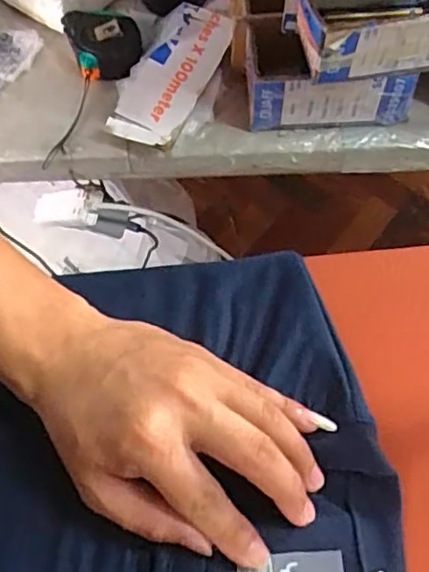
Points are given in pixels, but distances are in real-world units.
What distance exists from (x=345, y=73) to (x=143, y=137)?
198 millimetres

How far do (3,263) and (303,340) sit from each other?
0.572 feet

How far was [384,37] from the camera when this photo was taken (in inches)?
18.45

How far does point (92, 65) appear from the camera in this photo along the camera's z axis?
2.001 ft

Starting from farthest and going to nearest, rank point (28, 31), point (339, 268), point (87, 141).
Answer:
point (28, 31) > point (87, 141) > point (339, 268)

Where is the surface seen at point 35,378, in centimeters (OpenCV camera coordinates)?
(-8.9, 4.5, 31.8)

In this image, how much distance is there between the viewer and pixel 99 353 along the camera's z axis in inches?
12.58

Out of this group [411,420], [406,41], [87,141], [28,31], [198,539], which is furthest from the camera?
[28,31]

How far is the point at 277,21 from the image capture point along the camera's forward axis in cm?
55.2

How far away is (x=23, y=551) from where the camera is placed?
33.7cm

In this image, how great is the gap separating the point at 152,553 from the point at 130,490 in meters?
0.037

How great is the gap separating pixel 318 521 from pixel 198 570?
0.064 meters

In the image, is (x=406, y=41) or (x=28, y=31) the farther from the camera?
(x=28, y=31)

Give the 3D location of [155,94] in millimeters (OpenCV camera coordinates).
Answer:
(-60, -193, 601)

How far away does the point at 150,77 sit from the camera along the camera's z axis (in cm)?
61.3

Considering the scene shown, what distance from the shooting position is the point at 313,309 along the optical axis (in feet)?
1.229

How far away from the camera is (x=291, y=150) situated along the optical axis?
0.596 meters

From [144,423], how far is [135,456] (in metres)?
0.015

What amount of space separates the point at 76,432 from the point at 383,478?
15.9 centimetres

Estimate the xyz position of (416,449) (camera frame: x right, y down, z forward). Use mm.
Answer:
(114, 91, 352)

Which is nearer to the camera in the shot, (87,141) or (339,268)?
(339,268)

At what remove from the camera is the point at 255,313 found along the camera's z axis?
0.379 meters

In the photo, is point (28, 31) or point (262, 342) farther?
point (28, 31)
